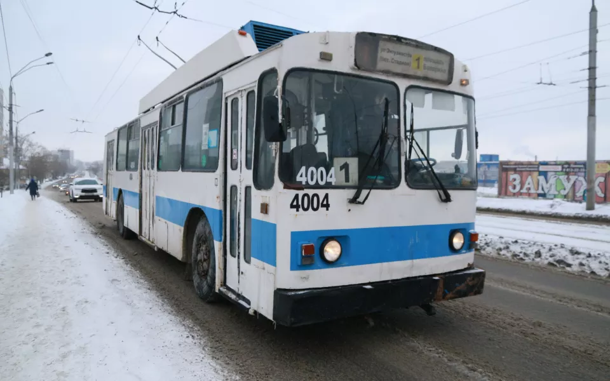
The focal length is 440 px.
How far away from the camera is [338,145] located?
411 cm

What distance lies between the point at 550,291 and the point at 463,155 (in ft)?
10.4

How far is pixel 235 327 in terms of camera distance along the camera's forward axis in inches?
197

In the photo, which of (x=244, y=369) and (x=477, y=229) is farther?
(x=477, y=229)

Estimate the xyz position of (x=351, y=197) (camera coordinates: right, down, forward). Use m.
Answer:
(0.43, 0.06, 4.14)

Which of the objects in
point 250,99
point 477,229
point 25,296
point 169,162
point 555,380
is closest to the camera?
point 555,380

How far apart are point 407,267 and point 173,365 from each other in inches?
94.9

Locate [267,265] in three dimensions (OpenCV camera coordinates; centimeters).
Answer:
(-35, 70, 412)

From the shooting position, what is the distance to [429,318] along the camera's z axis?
5.33 meters

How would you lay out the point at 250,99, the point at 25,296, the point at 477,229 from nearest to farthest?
1. the point at 250,99
2. the point at 25,296
3. the point at 477,229

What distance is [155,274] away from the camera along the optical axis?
759cm

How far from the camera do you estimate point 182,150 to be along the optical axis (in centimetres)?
684

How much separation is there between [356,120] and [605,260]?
6807 mm

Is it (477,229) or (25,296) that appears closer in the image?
(25,296)

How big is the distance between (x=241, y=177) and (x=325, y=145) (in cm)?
114

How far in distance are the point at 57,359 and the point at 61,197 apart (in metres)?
38.1

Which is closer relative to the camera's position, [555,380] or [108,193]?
[555,380]

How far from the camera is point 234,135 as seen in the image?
5094mm

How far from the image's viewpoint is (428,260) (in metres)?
4.63

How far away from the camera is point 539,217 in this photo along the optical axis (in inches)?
746

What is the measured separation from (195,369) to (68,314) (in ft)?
7.93

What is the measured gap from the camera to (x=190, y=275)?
6969 mm

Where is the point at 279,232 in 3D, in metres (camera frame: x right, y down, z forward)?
(-0.22, 0.37, 3.92)
